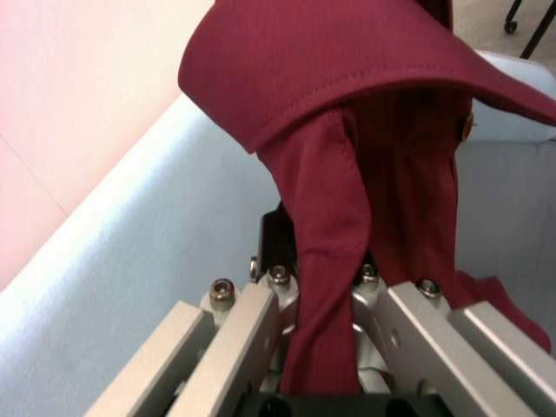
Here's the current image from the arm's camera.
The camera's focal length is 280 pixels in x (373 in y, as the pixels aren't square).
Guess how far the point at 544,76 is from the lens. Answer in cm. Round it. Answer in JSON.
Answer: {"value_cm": 54}
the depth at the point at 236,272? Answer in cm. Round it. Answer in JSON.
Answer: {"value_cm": 61}
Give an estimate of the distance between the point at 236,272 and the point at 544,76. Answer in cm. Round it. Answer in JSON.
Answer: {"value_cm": 68}
